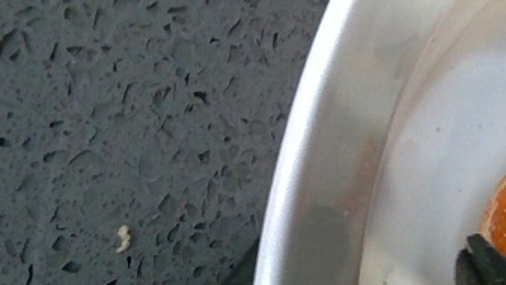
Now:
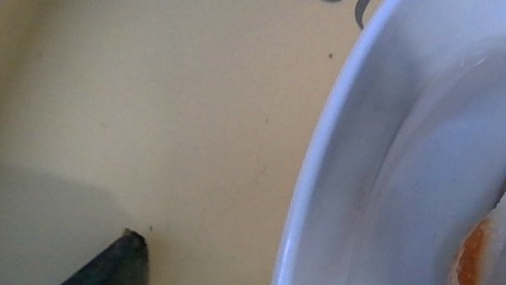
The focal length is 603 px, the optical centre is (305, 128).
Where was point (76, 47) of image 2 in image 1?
out of view
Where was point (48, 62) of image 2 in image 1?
out of view
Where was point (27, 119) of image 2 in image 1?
out of view
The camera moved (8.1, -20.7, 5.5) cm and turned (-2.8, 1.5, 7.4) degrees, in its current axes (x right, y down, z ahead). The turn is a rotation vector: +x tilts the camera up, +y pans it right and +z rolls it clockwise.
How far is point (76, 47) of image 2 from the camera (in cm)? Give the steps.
Same point in image 1: out of view, so can't triangulate
Depth by eye ≈ 10.2 cm
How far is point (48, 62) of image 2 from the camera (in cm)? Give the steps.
Same point in image 1: out of view, so can't triangulate
Depth by eye ≈ 9.8 cm
